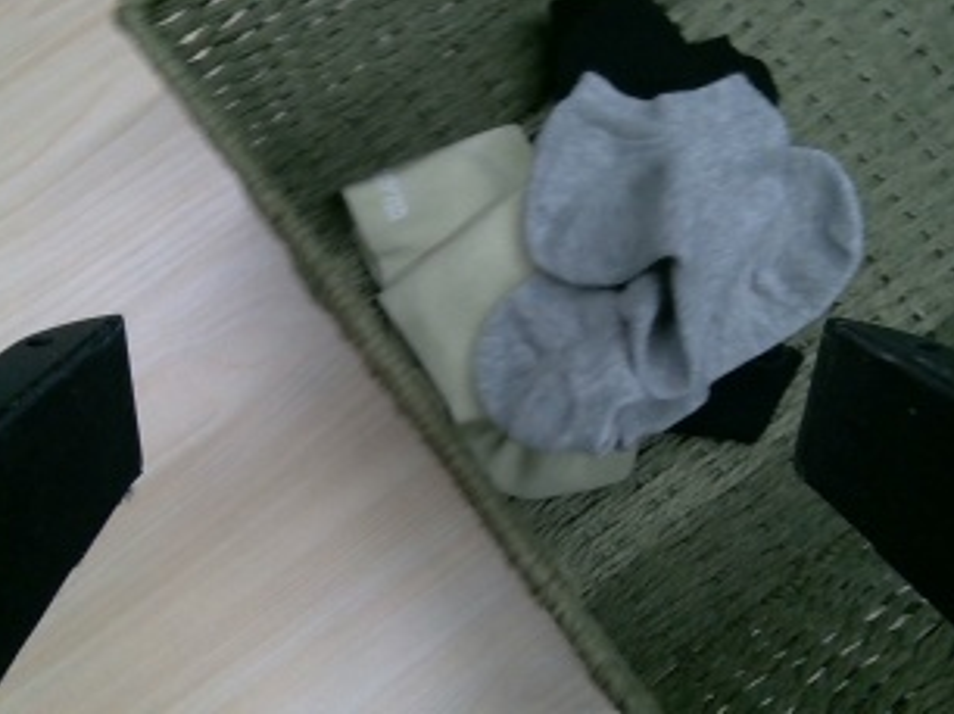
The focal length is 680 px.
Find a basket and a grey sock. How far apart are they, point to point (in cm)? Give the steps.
Basket: at (731, 609), depth: about 25.3 cm
Grey sock: at (731, 266), depth: about 23.8 cm
Difference in the image plane: about 12.8 cm
Depth difference = 25.3 - 23.8 = 1.5 cm
Distance = sqrt(difference in the image plane^2 + depth difference^2) = sqrt(12.8^2 + 1.5^2) = 12.9 cm
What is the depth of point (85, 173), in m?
0.287
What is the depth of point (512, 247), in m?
0.236
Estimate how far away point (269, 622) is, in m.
0.263
